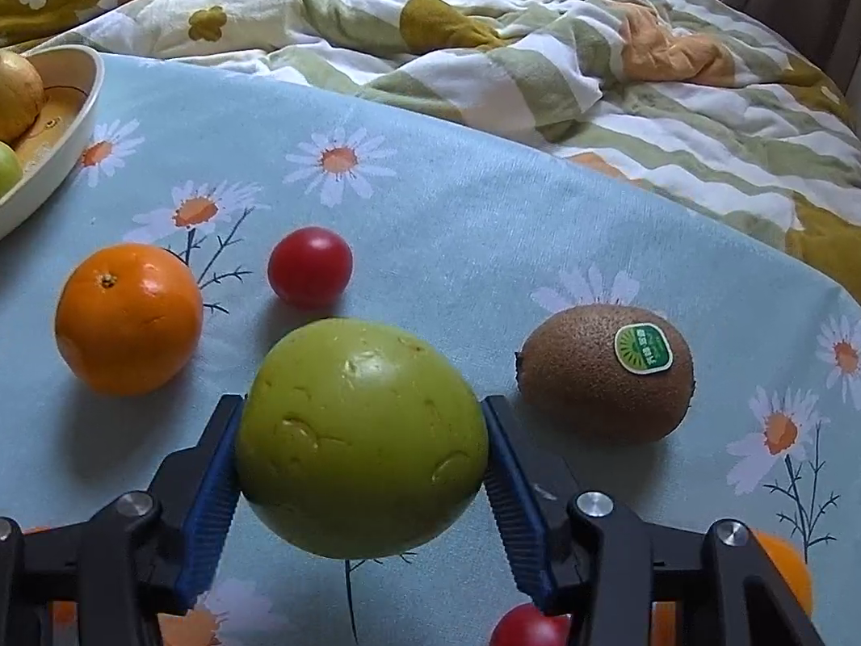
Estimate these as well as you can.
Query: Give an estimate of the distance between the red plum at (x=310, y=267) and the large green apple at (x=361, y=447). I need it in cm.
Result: approximately 10.5 centimetres
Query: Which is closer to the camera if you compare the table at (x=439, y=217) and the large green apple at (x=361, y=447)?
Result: the large green apple
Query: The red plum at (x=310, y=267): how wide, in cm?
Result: approximately 3.2 centimetres
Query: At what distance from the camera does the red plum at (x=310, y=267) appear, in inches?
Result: approximately 7.2 inches
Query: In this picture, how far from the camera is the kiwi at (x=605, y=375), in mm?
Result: approximately 140 millimetres
